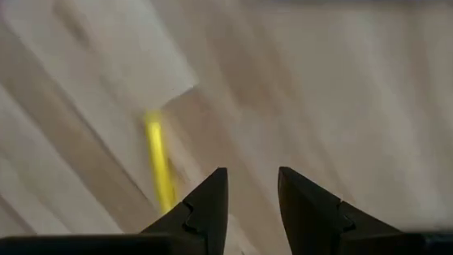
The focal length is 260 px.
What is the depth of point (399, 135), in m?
0.17
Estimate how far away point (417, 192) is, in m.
0.18
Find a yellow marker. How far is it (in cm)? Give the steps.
Location: (158, 169)
Edges: (150, 163), (169, 159)
Span in pixels = sqrt((169 - 150)^2 + (163 - 159)^2) = 19 px
True span ≈ 1.4 cm
Distance = focal length * true span / span in pixels = 260 * 1.4 / 19 = 19.2 cm
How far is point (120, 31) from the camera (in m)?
0.17
